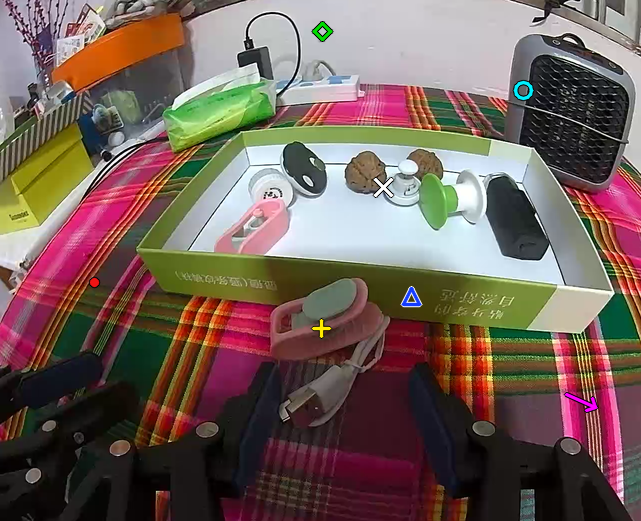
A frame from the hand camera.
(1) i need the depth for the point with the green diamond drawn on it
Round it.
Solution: 44 centimetres
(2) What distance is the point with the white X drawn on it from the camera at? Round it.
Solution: 20 centimetres
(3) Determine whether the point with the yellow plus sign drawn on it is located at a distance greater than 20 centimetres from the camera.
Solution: No
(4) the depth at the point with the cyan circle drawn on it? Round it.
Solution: 18 centimetres
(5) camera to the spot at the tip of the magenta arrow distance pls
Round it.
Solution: 9 centimetres
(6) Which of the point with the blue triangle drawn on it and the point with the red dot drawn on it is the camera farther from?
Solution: The point with the red dot drawn on it
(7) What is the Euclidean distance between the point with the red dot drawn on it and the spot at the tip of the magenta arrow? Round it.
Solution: 33 centimetres
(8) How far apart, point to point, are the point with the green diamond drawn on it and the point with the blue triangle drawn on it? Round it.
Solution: 53 centimetres
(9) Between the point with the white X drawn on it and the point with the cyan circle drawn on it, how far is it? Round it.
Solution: 15 centimetres
